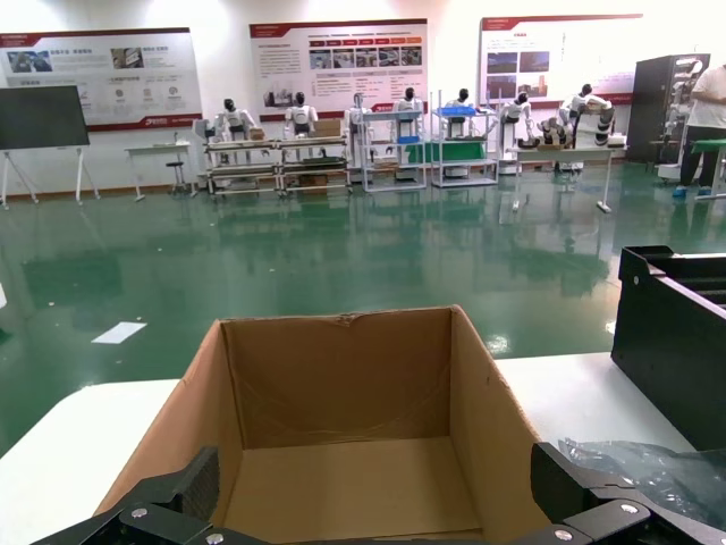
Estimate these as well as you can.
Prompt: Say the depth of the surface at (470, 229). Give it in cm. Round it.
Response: Approximately 430 centimetres

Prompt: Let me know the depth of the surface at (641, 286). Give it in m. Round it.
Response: Approximately 0.53 metres

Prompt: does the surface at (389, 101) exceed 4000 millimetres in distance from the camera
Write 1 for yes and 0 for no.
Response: 1

